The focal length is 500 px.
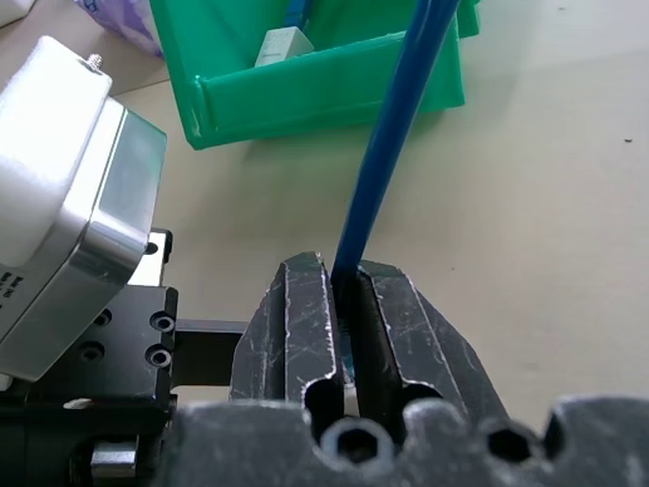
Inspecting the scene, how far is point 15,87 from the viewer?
0.08 meters

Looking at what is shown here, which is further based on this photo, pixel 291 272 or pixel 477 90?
pixel 477 90

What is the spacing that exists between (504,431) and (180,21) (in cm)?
19.7

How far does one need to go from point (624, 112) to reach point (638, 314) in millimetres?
74

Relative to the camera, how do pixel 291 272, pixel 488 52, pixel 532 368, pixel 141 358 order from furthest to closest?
pixel 488 52 → pixel 532 368 → pixel 141 358 → pixel 291 272

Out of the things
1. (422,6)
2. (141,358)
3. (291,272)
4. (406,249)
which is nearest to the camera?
(422,6)

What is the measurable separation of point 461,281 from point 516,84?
87 millimetres

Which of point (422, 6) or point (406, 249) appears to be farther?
point (406, 249)

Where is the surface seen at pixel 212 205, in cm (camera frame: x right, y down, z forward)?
(-5.2, -1.8, 23.0)

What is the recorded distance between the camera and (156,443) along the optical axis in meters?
0.11

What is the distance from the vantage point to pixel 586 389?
5.30 inches

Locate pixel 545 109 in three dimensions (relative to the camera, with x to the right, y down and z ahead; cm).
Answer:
(8.1, -4.9, 18.7)

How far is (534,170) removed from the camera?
0.18 meters

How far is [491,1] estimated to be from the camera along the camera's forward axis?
0.746 ft

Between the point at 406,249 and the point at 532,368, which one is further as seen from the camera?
the point at 406,249

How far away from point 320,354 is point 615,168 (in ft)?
0.46

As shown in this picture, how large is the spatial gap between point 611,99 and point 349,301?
141 mm

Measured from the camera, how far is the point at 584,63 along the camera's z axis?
0.626 feet

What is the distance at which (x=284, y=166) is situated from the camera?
22.7 centimetres

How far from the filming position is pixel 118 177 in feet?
0.28

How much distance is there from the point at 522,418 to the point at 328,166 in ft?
0.41

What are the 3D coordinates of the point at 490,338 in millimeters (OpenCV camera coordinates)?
(50, 29, 152)

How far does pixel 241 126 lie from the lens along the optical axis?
206mm
